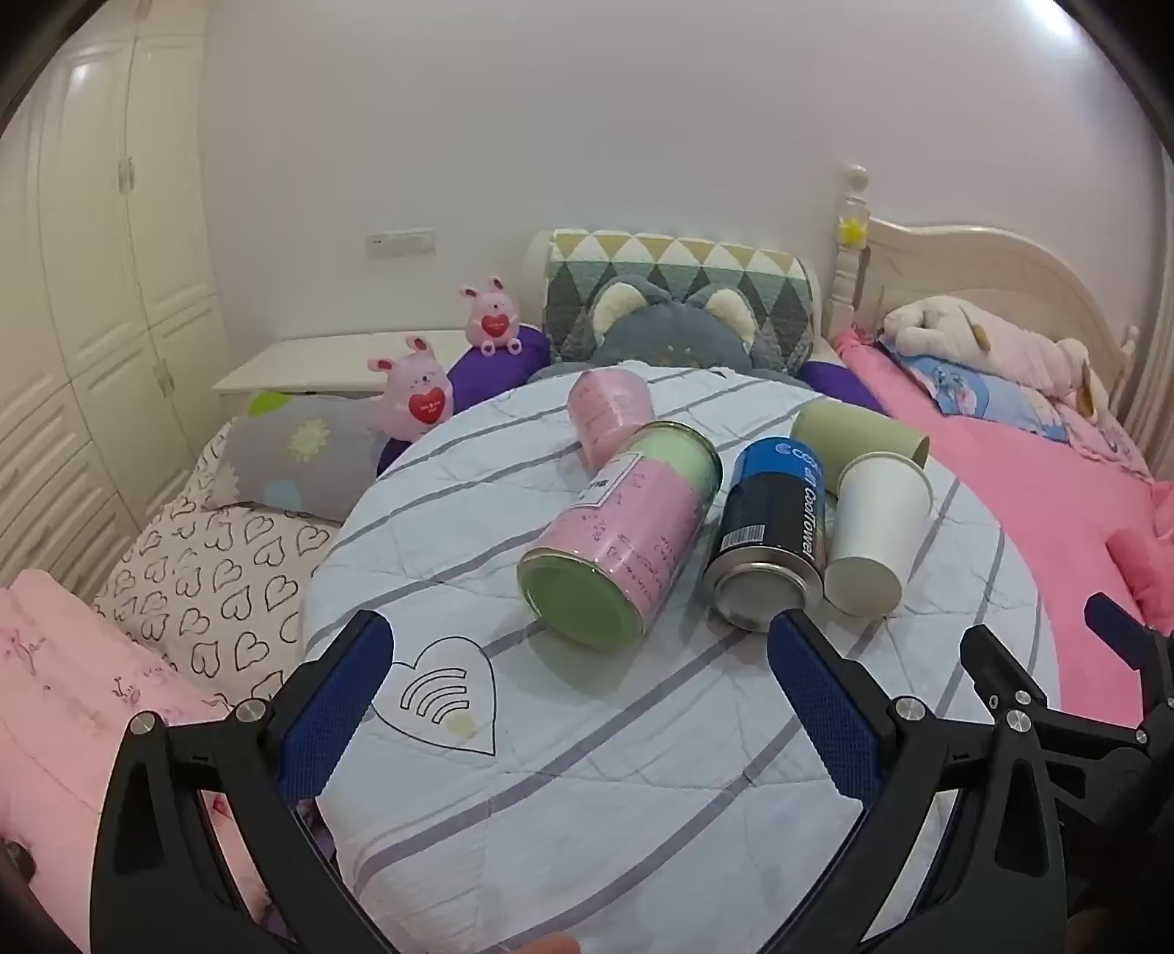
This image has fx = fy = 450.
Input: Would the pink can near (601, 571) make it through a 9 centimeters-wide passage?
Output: yes
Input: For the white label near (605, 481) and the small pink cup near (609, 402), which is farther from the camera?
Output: the small pink cup
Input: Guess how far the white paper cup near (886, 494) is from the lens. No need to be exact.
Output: approximately 23 centimeters
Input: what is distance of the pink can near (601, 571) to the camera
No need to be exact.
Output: approximately 18 centimeters
